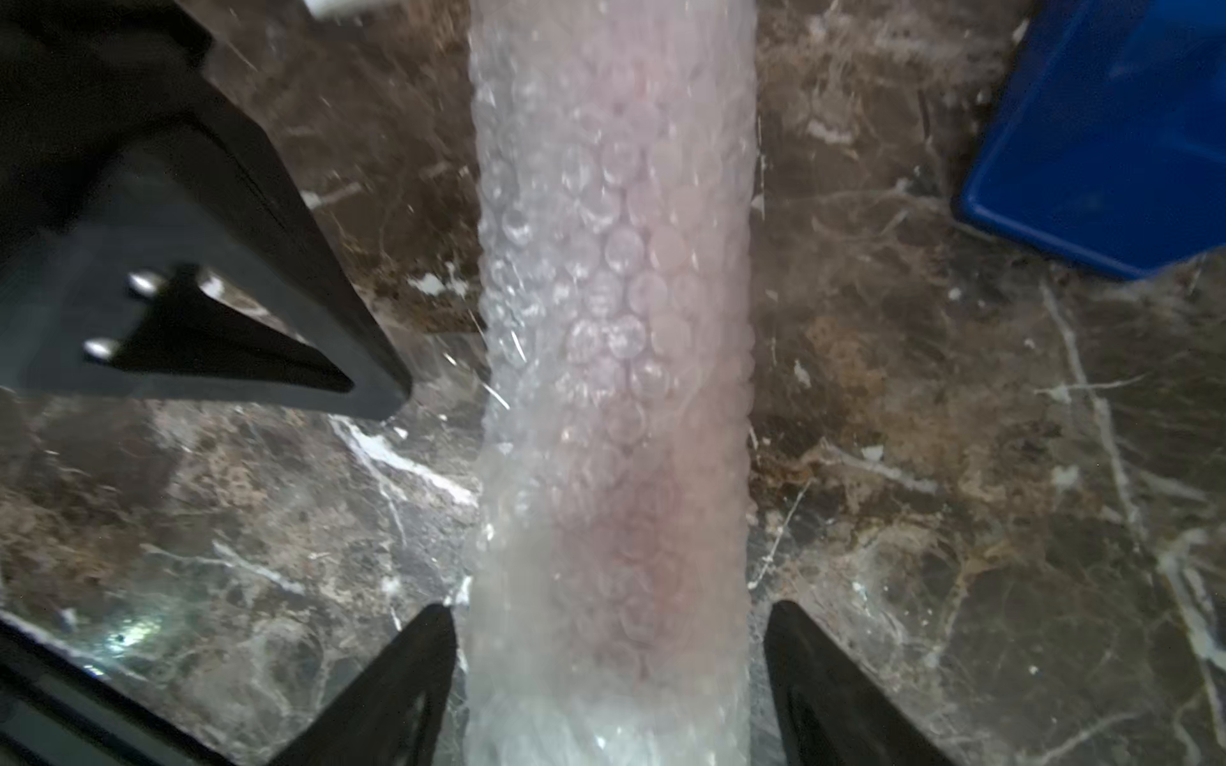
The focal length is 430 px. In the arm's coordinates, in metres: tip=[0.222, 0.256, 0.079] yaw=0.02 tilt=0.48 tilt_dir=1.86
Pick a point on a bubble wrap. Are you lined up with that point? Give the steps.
Bubble wrap: at (606, 645)
Going straight down, the gripper lands at: (620, 599)
Error right in the image ≈ -0.003 m
Error up in the image ≈ -0.011 m
Image right, in the arm's axes = (cos(yaw), sin(yaw)) = (cos(0.02), sin(0.02)) = (1.000, 0.020)
Image up, in the arm's axes = (-sin(yaw), cos(yaw)) = (-0.020, 1.000)
Move = error right · image right + error up · image up = -0.003 · (1.000, 0.020) + (-0.011) · (-0.020, 1.000) = (-0.003, -0.011) m
Target = tip + move = (0.222, 0.256) + (-0.003, -0.011) = (0.219, 0.245) m
Distance to move = √((-0.003)² + (-0.011)²) = 0.011 m
Lined up (within 0.02 m)? 0.011 < 0.02, so yes
